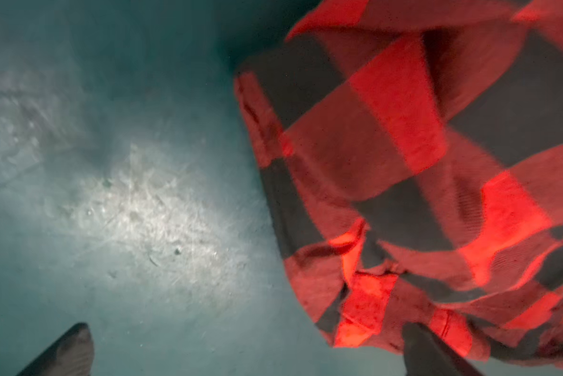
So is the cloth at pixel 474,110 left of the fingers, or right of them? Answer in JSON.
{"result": "right"}
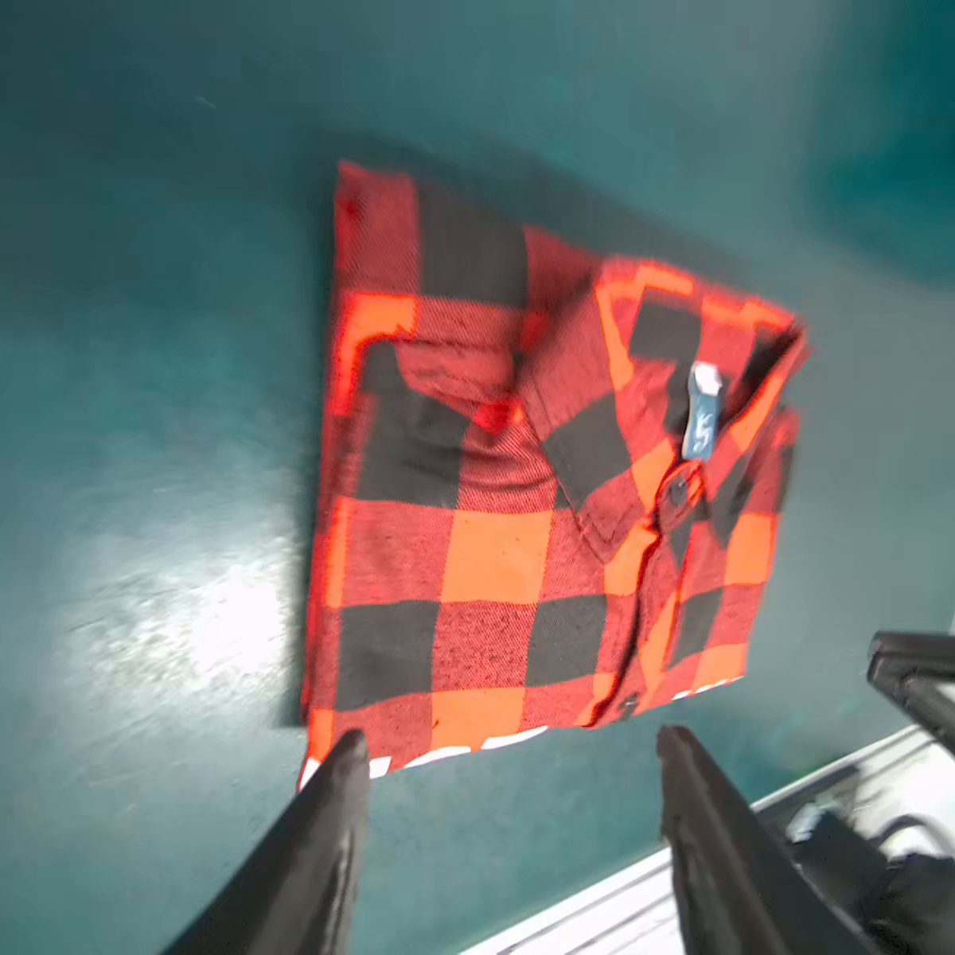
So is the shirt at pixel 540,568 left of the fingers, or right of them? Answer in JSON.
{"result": "right"}
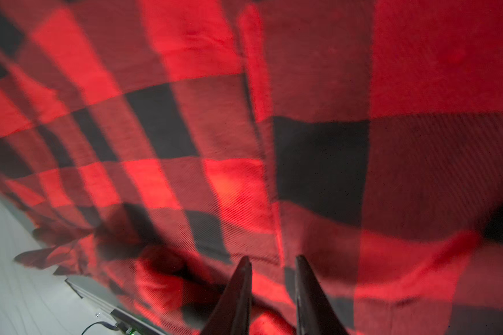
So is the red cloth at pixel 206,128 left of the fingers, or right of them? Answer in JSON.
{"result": "left"}
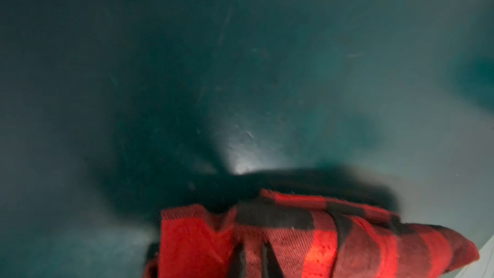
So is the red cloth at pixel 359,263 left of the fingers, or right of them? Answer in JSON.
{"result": "right"}
